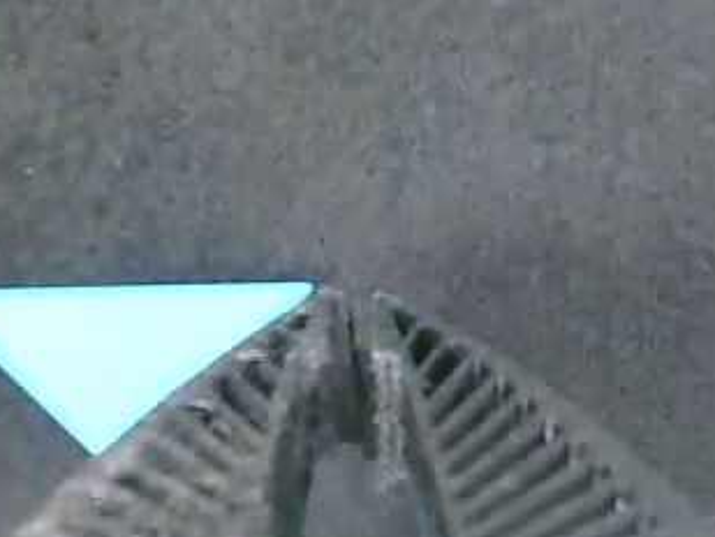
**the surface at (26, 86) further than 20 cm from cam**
No.

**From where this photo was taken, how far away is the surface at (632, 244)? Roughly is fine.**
Roughly 15 cm.

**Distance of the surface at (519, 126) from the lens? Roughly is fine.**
15 cm from the camera.

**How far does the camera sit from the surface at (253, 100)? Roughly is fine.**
15 cm from the camera.

